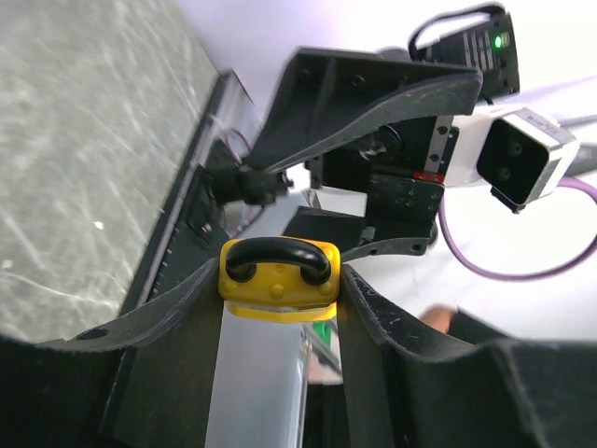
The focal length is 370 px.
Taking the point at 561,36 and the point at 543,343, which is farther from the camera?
the point at 561,36

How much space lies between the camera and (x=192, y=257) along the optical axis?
22.44 inches

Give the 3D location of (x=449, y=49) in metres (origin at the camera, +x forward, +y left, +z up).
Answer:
(0.259, -0.109, 0.127)

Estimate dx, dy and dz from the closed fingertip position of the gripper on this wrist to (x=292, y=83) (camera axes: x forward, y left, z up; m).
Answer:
(0.045, -0.003, 0.094)

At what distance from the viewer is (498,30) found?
240 millimetres

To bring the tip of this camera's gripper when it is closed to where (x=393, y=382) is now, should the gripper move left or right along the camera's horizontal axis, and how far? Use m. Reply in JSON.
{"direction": "right", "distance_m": 0.021}

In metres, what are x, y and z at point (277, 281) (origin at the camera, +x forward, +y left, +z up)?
(0.126, 0.007, -0.019)

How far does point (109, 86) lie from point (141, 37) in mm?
119

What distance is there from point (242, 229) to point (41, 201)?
381 mm

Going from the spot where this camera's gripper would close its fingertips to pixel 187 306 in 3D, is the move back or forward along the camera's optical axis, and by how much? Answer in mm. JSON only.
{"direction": "back", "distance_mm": 55}

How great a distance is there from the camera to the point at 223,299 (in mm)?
133

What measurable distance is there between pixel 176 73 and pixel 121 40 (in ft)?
0.364

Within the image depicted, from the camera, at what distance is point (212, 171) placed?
0.629m

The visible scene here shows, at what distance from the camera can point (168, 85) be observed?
575mm

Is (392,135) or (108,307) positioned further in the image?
(108,307)

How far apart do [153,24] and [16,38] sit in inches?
9.45

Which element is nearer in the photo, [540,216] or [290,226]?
[290,226]

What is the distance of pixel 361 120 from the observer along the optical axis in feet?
0.575

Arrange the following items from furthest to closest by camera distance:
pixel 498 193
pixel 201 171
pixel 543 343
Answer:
pixel 201 171 → pixel 498 193 → pixel 543 343

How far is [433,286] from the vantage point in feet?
4.249

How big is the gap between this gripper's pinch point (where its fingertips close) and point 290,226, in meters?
0.118

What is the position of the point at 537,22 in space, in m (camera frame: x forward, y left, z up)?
(0.641, -0.427, 0.361)

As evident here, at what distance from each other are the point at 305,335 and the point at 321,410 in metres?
0.232

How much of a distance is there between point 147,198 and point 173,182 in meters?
0.064

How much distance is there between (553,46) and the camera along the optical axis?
668mm

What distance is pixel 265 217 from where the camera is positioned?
0.818 metres

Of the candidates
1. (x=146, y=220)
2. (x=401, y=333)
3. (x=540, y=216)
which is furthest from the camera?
(x=540, y=216)
